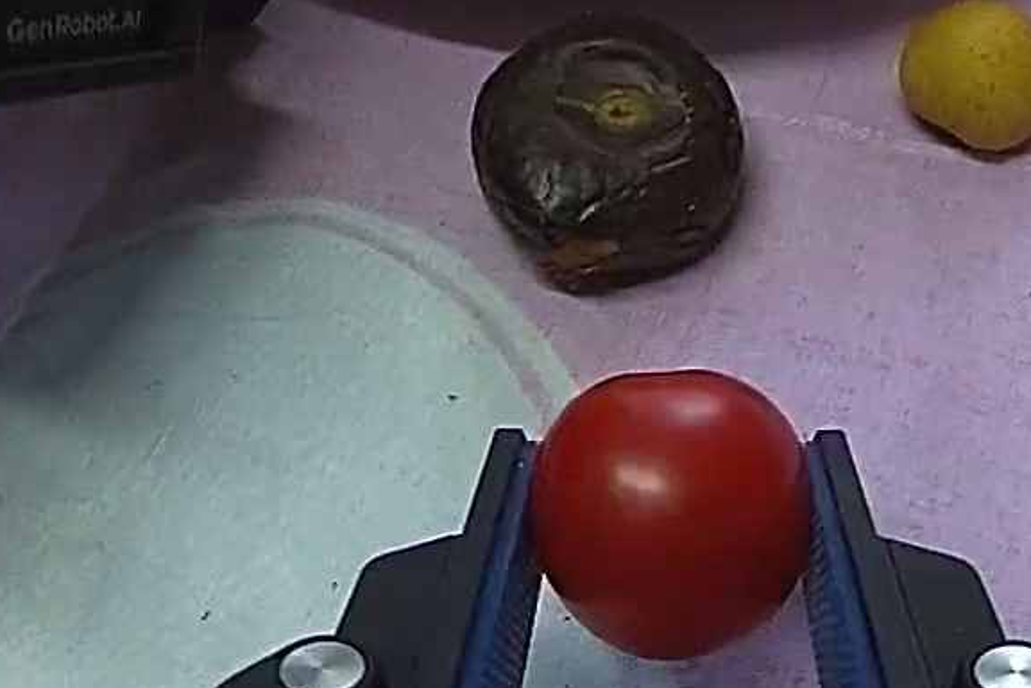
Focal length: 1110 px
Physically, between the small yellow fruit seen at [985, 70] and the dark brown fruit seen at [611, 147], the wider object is the dark brown fruit.
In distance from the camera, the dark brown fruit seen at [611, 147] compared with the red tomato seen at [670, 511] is farther.
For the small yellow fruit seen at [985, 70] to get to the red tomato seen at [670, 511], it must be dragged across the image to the left.
